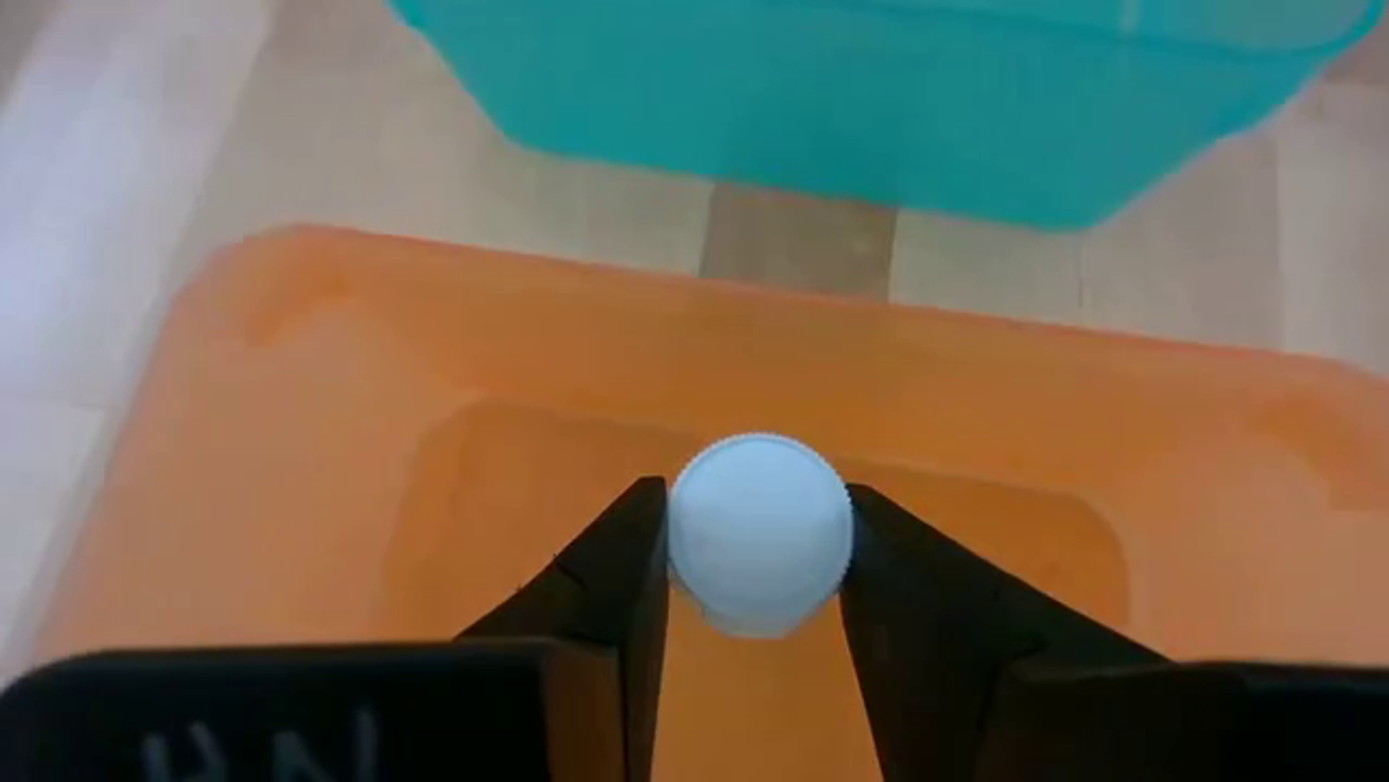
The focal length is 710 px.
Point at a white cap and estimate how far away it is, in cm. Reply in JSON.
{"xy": [760, 520], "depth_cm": 9.7}
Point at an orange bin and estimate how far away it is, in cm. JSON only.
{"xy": [413, 398], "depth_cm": 14.5}
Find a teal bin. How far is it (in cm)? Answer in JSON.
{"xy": [1001, 109], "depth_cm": 13.8}
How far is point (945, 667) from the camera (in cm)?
6.5
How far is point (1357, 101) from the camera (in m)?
0.184
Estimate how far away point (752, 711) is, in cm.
14.8
